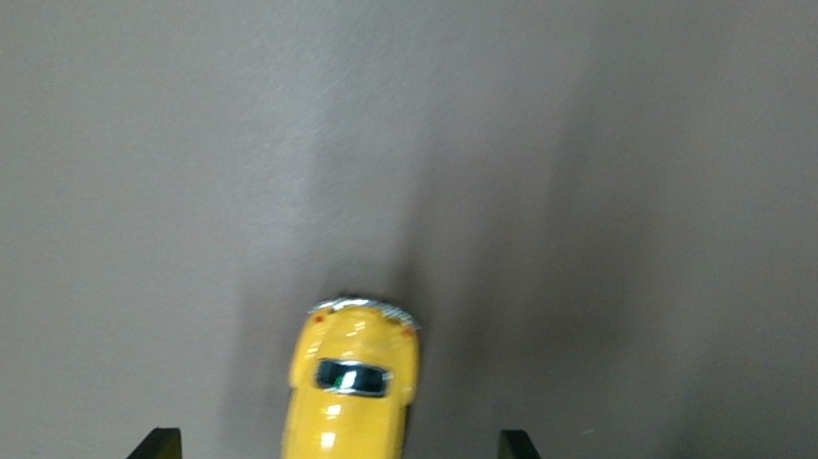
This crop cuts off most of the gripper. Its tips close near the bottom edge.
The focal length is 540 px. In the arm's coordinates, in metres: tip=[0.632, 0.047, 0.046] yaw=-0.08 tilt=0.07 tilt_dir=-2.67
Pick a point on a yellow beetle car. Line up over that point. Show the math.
Yellow beetle car: pixel (353, 366)
Going straight down, the gripper lands at: (349, 411)
Gap right in the image ≈ 0.002 m
Gap up in the image ≈ 0.014 m
Image right, in the arm's axes = (cos(yaw), sin(yaw)) = (cos(-0.08), sin(-0.08)) = (0.997, -0.080)
Image up, in the arm's axes = (-sin(yaw), cos(yaw)) = (0.080, 0.997)
Move = gap right * image right + gap up * image up = 0.002 * (0.997, -0.080) + 0.014 * (0.080, 0.997) = (0.003, 0.014) m
Target = tip + move = (0.632, 0.047) + (0.003, 0.014) = (0.635, 0.061) m
Distance to move = sqrt(0.003^2 + 0.014^2) = 0.014 m
Lined up before the move (within 0.02 m)? 0.014 < 0.02, so yes
